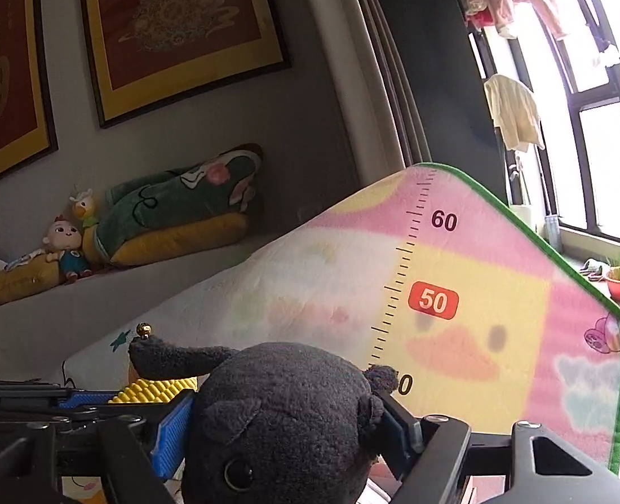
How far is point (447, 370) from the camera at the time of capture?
1.397 feet

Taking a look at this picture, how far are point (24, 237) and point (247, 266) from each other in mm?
1342

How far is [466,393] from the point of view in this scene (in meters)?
0.407

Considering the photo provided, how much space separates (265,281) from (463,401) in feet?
0.925

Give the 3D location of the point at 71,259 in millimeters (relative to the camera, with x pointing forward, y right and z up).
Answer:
(1266, -804, -9)

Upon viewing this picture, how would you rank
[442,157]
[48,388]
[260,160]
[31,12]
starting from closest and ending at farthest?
[48,388]
[442,157]
[260,160]
[31,12]

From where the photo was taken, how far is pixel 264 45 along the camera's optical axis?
4.085 feet

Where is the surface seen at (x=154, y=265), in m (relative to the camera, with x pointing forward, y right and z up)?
(1.162, -0.450, -0.034)

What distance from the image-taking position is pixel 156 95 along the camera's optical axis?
1.292m

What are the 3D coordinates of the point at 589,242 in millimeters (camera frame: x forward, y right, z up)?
(2507, 1984, 126)

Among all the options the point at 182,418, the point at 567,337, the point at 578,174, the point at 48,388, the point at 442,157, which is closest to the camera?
the point at 182,418

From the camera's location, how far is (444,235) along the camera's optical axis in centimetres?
48.7

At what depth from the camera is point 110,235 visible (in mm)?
1149

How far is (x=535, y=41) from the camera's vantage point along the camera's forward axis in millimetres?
2607

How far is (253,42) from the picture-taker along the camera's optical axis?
1.244 m

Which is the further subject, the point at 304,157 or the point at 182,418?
the point at 304,157

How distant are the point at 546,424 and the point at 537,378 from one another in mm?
54

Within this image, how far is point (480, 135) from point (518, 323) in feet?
2.175

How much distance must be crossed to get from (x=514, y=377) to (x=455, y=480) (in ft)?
1.286

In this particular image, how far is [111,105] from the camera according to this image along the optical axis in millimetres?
1305

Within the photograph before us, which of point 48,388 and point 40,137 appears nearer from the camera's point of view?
point 48,388

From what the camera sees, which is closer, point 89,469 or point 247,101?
point 89,469

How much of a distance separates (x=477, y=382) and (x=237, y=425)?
38.1cm
